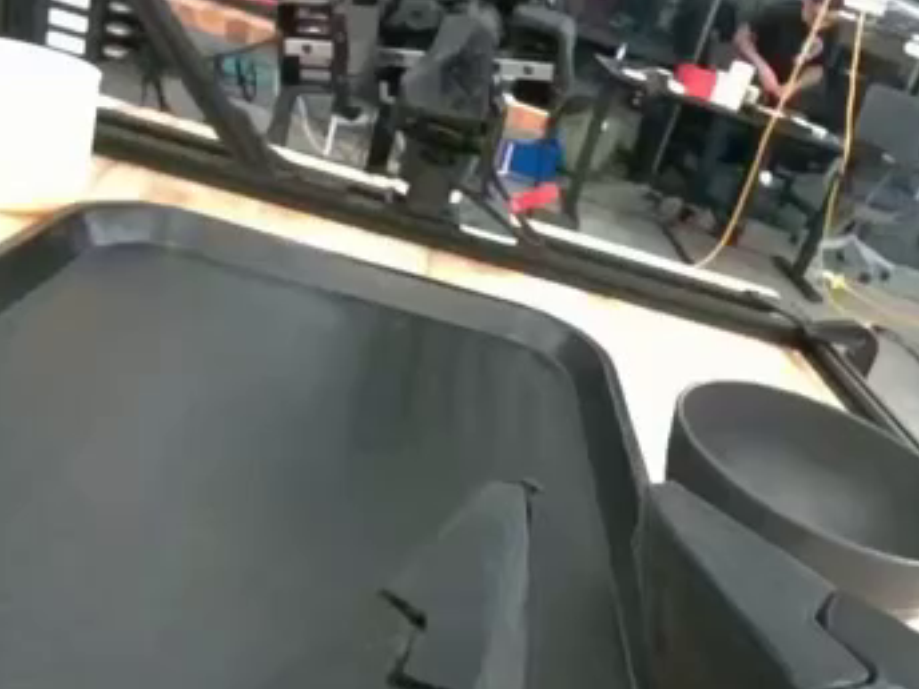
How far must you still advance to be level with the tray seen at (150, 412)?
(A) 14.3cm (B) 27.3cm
(B) 27.3cm
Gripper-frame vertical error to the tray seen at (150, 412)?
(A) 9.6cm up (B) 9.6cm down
(B) 9.6cm down
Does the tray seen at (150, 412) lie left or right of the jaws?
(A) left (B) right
(A) left
